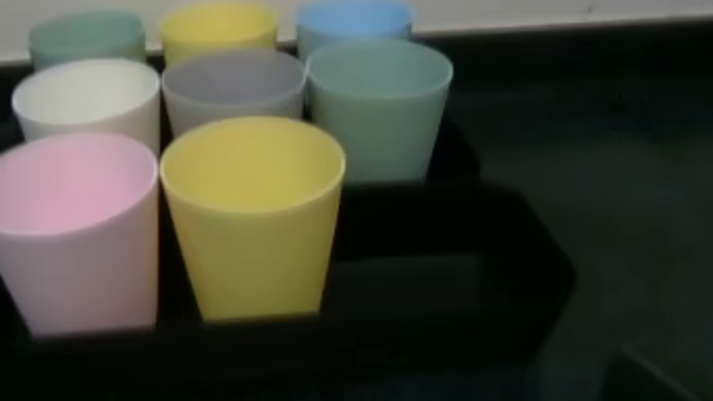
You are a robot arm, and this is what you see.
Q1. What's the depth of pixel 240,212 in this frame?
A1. 24.8cm

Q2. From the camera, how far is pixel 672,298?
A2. 36.8cm

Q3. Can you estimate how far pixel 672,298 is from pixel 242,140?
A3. 22.8cm

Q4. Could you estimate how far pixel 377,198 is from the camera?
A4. 35.0cm

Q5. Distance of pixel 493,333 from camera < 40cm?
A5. yes

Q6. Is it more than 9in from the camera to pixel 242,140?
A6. yes

